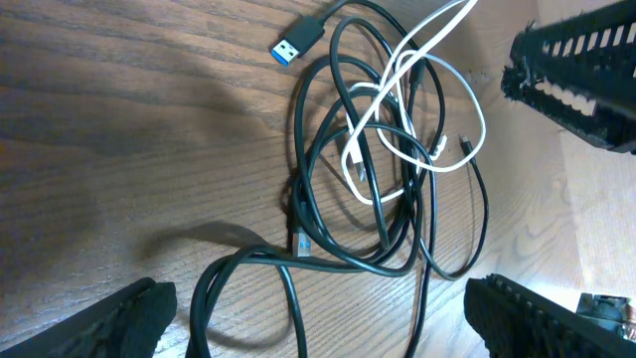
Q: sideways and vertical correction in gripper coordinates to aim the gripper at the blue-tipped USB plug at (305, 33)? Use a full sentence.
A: In the end effector's frame, pointing the fingers straight at the blue-tipped USB plug at (305, 33) calls for a shift of 9 mm left and 66 mm up.
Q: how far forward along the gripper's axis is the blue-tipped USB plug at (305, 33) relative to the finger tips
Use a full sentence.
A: The fingertips would come level with the blue-tipped USB plug at (305, 33) after a forward move of 143 mm.
